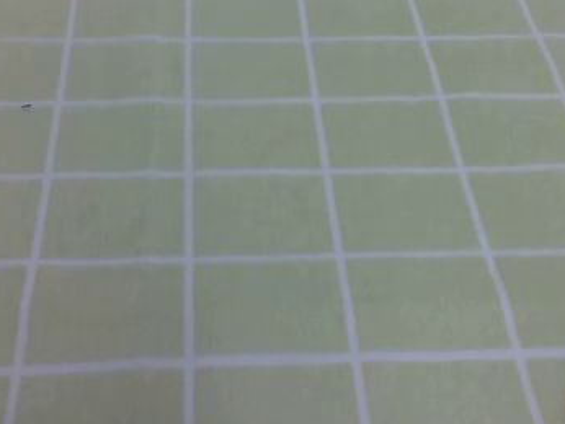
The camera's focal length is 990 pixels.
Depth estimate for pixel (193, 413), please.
I'd estimate 28.7 centimetres.
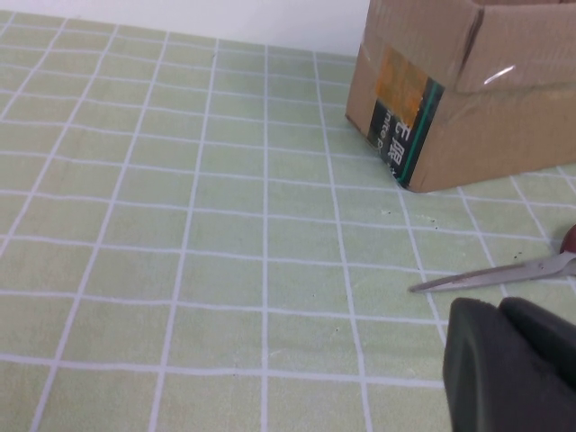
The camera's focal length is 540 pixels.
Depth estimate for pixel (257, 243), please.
I'd estimate 33.1 centimetres.
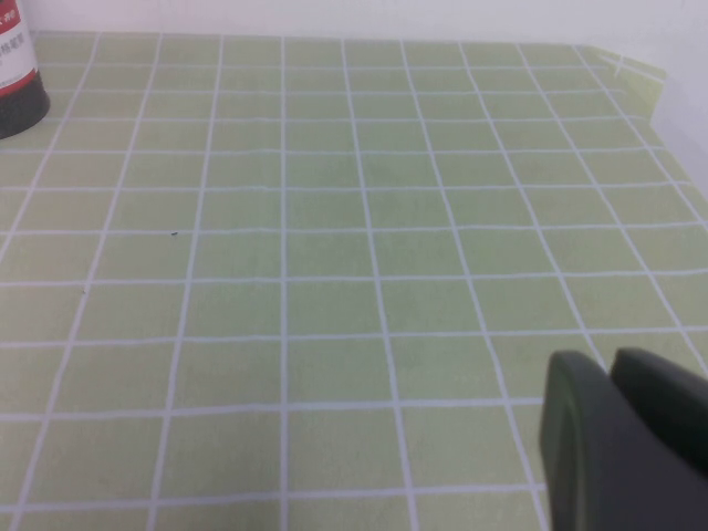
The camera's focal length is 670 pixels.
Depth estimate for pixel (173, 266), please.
I'd estimate 36.2 centimetres.
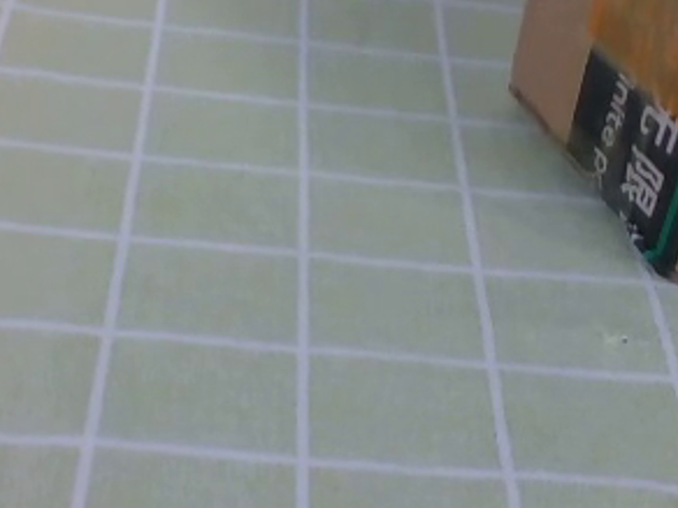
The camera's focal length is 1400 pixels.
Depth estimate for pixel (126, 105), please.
I'd estimate 43.0 centimetres.
